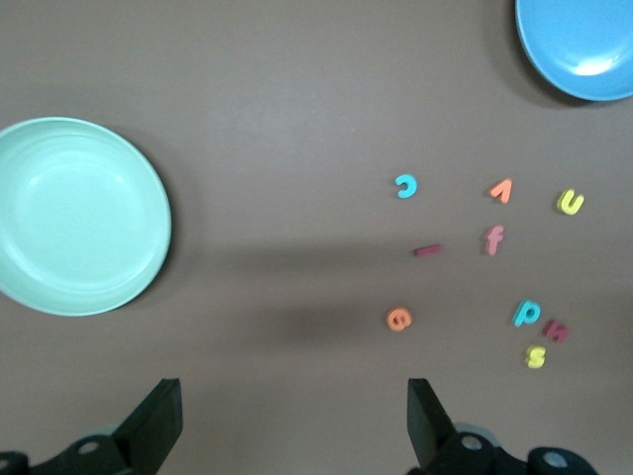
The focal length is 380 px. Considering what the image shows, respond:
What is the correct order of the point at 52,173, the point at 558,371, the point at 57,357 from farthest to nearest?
the point at 558,371, the point at 57,357, the point at 52,173

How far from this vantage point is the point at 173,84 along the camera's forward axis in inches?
15.29

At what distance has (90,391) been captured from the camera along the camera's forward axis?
0.429m

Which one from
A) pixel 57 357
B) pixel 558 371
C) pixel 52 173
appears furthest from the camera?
pixel 558 371

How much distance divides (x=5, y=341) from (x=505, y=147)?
59.0cm

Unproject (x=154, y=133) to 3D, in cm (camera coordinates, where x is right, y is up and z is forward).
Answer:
(-17.0, 11.2, 39.4)

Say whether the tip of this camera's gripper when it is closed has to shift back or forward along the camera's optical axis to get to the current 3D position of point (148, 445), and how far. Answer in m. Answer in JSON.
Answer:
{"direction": "back", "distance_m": 0.043}

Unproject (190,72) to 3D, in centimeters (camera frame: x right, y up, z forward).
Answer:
(-13.2, 17.2, 38.8)

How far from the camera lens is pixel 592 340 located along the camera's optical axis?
0.468 metres

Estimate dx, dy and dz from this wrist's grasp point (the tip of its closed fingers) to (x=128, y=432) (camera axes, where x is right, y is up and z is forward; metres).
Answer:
(-0.047, 0.005, -0.050)

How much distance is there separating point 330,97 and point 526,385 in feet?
1.362

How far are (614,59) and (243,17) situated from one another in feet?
1.309

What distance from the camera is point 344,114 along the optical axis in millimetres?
405

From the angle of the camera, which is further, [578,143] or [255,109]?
[578,143]

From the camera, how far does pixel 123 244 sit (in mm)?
402

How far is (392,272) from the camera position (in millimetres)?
436

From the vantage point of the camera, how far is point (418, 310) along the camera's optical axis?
444 millimetres

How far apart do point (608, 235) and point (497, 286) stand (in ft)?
0.480

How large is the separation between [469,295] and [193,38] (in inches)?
16.08

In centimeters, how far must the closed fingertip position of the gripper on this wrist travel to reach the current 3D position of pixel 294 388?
30.3

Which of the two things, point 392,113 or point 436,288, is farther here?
point 436,288

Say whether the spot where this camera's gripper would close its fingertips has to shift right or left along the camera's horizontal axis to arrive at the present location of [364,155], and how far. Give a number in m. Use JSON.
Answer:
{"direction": "right", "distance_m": 0.059}

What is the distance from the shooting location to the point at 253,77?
393mm

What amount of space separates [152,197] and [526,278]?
0.428 metres

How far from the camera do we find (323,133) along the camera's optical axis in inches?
16.02

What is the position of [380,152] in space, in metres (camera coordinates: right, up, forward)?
(0.066, 0.096, 0.414)

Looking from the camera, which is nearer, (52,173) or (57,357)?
(52,173)
